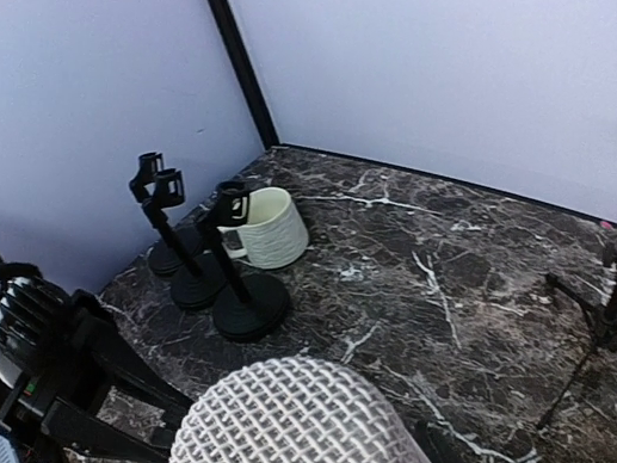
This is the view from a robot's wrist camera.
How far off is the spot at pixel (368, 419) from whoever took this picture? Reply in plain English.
Depth: 0.059 meters.
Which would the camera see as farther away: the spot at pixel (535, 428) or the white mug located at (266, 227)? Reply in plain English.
The white mug located at (266, 227) is the more distant one.
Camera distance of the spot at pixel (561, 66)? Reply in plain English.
I'd estimate 0.429 meters.
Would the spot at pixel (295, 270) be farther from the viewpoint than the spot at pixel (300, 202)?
No
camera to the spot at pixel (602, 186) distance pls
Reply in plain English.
Looks like 0.484 meters.
